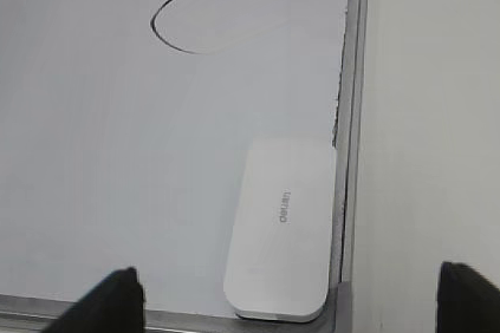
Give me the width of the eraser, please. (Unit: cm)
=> 6.1 centimetres.
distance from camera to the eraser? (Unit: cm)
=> 35.3 centimetres.
